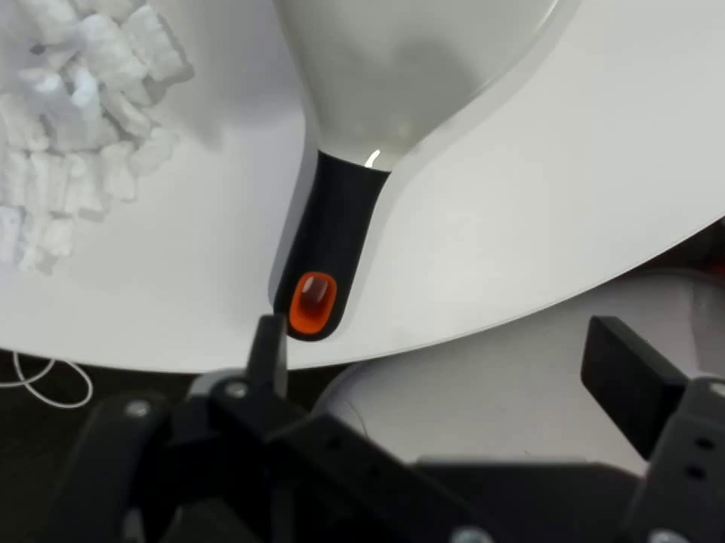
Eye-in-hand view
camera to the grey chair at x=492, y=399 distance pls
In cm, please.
69
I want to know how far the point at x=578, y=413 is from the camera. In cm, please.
70
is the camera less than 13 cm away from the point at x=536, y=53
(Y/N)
N.
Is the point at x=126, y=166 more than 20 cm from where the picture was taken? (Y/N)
Y.
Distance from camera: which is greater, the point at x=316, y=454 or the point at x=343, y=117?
point at x=343, y=117
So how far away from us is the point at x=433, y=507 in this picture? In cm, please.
8
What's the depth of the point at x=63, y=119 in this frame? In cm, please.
26
